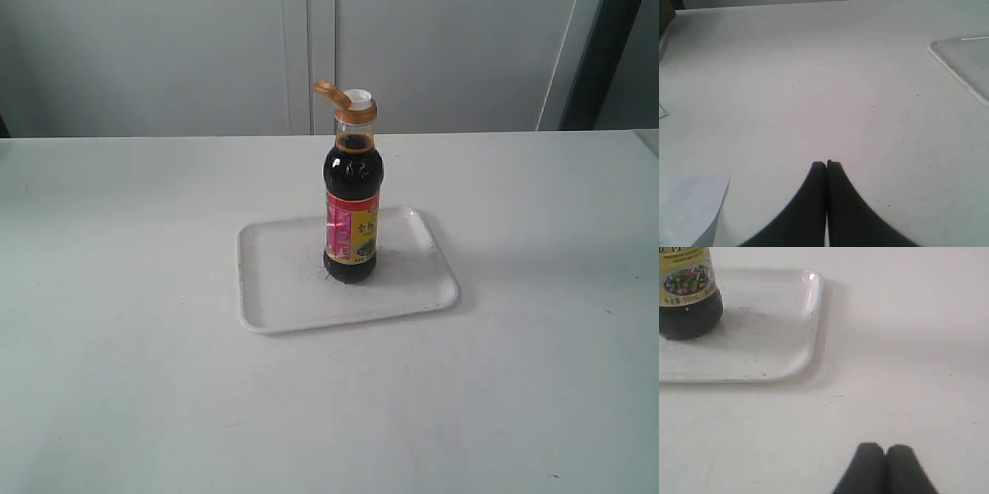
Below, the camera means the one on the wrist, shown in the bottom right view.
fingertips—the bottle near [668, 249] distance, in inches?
My estimate: 13.0in.
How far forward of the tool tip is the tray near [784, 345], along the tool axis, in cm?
The tray near [784, 345]: 30.6cm.
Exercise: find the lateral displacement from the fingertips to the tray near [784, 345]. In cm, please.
Close to 8.6cm to the left.
